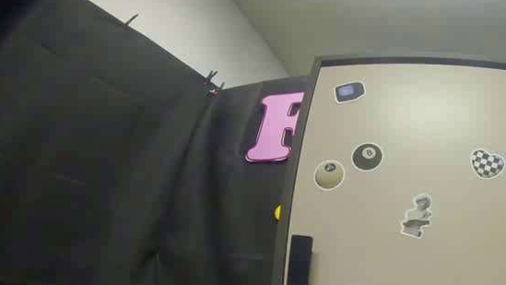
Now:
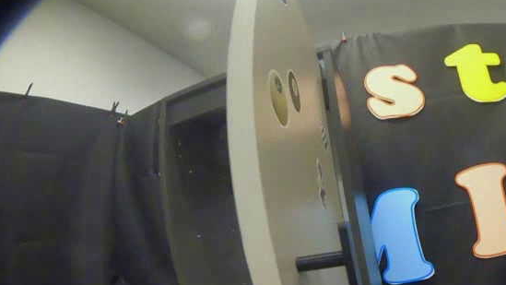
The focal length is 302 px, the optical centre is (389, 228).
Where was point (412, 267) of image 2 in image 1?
out of view
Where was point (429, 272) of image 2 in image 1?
out of view
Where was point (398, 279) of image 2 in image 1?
out of view
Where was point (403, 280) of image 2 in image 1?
out of view
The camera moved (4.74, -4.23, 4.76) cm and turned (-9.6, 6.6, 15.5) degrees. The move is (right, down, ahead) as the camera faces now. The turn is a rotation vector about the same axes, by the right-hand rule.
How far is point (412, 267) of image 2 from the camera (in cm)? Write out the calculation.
Match in image 1: out of view, so can't triangulate
Depth by eye ≈ 57.2 cm
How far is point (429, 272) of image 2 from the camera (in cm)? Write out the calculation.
Match in image 1: out of view, so can't triangulate
Depth by eye ≈ 57.3 cm
